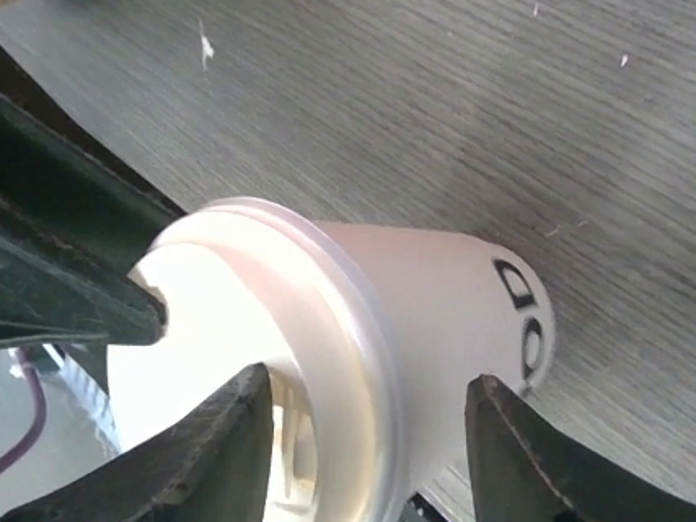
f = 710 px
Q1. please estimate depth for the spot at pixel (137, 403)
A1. I'd say 17.2 cm.

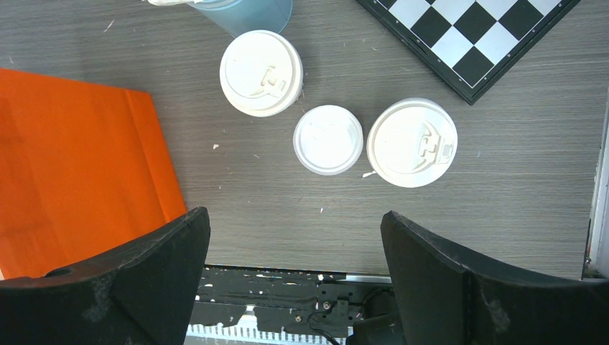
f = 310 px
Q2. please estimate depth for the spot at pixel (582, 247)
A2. I'd say 41.5 cm.

